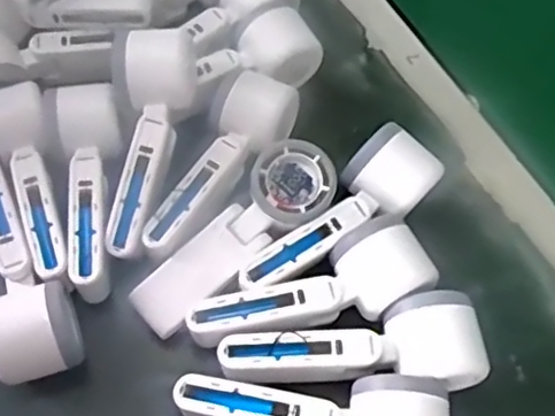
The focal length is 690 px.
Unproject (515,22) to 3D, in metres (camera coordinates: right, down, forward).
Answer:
(0.462, -0.361, 1.400)

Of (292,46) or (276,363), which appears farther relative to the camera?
(292,46)

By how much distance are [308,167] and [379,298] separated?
10.3 centimetres

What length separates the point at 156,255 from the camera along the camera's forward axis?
482mm

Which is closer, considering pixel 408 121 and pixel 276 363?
pixel 276 363

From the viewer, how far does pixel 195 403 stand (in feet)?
1.400

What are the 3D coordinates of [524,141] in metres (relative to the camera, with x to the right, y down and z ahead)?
(0.516, -0.138, 1.503)

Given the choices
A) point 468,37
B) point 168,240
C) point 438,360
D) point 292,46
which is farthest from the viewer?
point 468,37

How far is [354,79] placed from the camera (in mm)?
594

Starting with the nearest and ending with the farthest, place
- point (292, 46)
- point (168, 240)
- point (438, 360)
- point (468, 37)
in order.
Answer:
1. point (438, 360)
2. point (168, 240)
3. point (292, 46)
4. point (468, 37)

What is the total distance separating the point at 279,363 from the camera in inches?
17.28

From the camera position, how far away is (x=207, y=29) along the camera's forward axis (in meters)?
0.565

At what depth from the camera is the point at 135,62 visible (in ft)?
1.581

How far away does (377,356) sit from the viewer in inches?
17.22

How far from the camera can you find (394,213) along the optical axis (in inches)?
19.48

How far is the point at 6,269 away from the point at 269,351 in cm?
18.3

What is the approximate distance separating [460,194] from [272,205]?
157 millimetres

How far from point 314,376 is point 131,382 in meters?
0.126

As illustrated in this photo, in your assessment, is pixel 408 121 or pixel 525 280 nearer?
pixel 525 280

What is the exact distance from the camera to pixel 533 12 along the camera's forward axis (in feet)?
4.536

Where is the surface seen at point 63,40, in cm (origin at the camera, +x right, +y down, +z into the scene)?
(-17.1, -13.4, 54.8)

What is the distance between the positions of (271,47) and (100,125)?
151 mm

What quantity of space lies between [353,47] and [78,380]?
352mm
